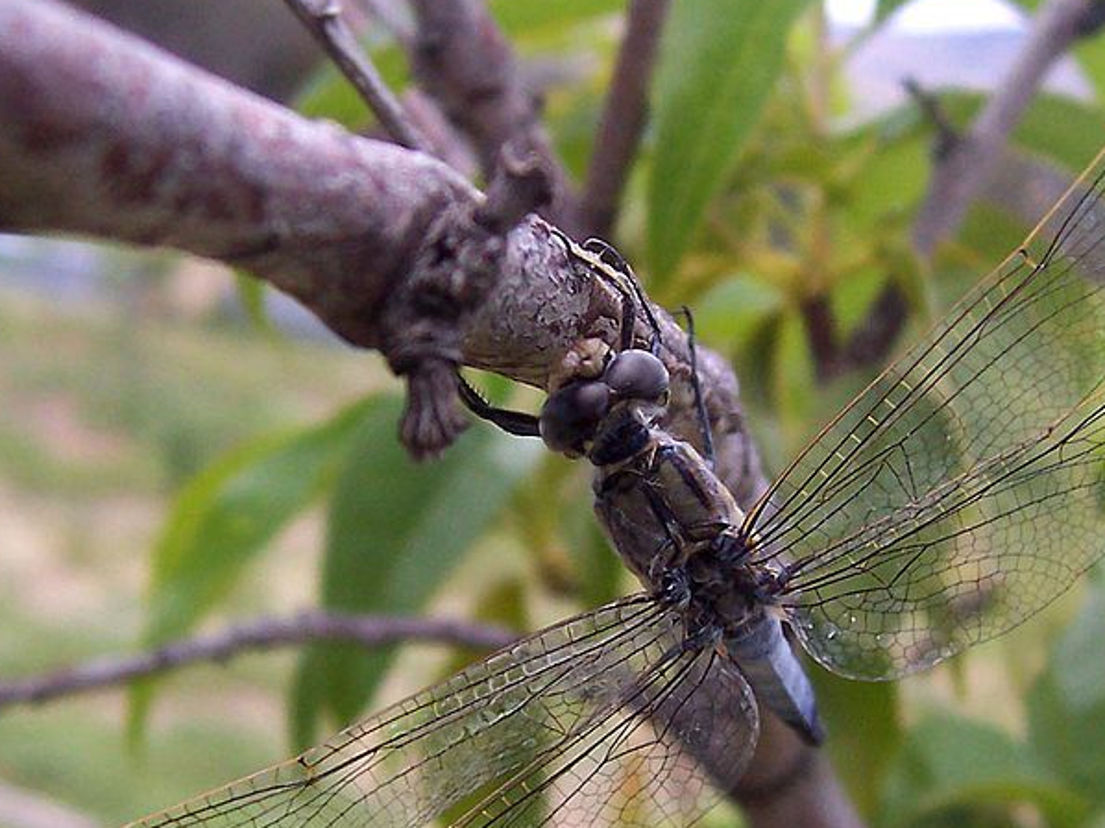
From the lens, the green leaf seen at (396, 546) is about 11cm away.
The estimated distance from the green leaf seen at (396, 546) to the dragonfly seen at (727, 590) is 3cm.
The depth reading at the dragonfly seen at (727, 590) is 8cm.
